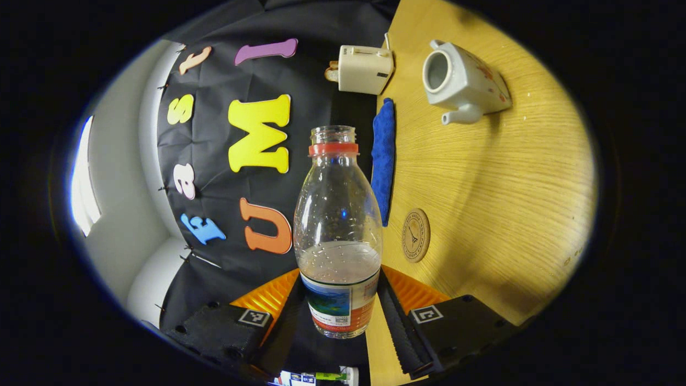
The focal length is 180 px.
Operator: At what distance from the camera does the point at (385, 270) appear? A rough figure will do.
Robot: 12 centimeters.
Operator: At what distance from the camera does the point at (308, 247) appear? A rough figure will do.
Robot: 9 centimeters.
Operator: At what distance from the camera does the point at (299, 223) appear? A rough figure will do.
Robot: 10 centimeters.
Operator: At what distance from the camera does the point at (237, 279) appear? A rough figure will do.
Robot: 77 centimeters.
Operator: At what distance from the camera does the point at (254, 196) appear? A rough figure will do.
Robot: 67 centimeters.
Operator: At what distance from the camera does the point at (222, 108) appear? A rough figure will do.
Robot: 54 centimeters.
